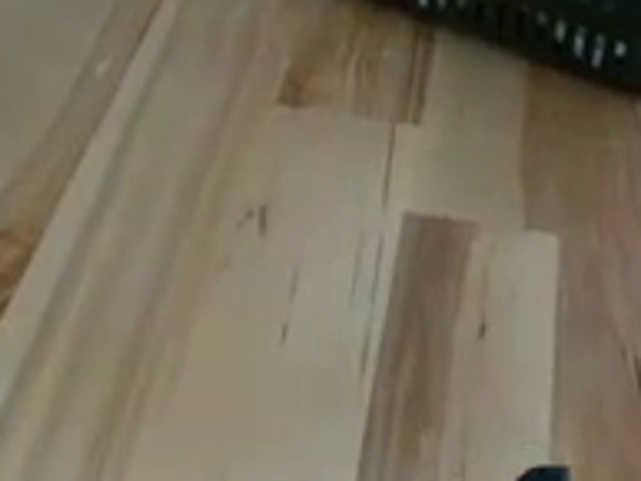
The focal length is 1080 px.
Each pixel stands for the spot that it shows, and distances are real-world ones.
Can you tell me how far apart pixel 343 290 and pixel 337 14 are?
5.02 inches

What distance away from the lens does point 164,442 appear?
25.7 cm

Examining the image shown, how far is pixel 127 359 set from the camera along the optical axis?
0.275 m

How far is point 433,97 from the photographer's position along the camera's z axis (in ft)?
1.156

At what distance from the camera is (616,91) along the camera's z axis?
358 millimetres

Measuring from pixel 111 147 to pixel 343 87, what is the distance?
72 mm

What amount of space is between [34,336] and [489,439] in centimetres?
11.0

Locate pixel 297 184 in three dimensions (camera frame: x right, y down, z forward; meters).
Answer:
(-0.005, -0.016, 0.321)

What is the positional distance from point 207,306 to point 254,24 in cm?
12.5

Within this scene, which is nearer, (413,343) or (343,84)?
(413,343)

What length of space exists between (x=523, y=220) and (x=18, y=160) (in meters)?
0.137

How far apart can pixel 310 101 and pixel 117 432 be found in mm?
131

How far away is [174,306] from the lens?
0.941ft

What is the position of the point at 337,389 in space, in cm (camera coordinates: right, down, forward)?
(0.5, 3.6, 26.7)

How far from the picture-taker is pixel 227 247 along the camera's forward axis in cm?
30.2

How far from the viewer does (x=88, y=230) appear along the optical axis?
0.306 metres

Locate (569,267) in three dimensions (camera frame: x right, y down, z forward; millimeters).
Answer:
(69, 7, 298)

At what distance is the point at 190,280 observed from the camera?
294mm

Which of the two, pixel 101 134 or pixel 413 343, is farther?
pixel 101 134

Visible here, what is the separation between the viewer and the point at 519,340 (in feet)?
0.914
